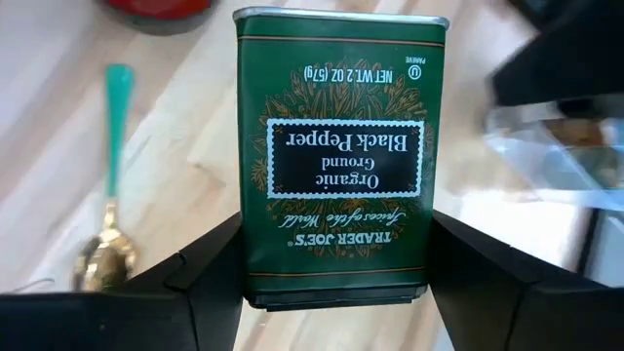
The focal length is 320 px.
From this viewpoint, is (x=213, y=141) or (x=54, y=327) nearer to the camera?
(x=54, y=327)

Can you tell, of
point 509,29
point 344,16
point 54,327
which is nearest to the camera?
point 54,327

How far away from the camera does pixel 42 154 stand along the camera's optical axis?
0.801 feet

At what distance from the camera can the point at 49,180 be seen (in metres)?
0.24

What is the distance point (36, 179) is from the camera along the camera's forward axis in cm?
24.2

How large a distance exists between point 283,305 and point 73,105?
0.26m

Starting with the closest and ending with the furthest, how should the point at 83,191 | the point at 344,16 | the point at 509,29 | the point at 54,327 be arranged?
the point at 54,327 → the point at 344,16 → the point at 83,191 → the point at 509,29

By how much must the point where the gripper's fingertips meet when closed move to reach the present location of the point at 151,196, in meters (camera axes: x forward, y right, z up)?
(0.161, -0.146, -0.001)

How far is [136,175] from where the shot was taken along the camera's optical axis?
267 millimetres

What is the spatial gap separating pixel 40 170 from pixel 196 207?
11.9 cm

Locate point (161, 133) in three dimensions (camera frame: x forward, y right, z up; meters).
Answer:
(0.277, -0.130, 0.036)

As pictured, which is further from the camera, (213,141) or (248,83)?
(213,141)

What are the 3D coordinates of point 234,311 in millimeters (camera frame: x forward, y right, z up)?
(85, -20, -37)

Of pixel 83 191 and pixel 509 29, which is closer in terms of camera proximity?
pixel 83 191

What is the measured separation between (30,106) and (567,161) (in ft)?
1.70

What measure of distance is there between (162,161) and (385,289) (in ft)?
0.79

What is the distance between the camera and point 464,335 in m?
0.08

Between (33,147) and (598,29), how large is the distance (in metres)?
0.34

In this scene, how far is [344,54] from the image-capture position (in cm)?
8.1

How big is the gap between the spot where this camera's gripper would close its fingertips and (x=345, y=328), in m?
0.26

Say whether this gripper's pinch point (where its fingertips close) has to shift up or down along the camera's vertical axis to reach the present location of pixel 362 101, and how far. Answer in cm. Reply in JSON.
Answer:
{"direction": "up", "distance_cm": 3.7}

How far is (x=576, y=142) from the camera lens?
1.090 feet

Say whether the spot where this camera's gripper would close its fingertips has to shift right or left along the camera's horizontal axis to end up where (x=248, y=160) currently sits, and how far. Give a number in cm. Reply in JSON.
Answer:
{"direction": "left", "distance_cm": 2.7}

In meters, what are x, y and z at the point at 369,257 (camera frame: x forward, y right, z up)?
(0.091, 0.017, -0.024)

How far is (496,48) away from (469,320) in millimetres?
475

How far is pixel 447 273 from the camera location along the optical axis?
85 mm

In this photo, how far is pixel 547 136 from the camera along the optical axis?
0.34 meters
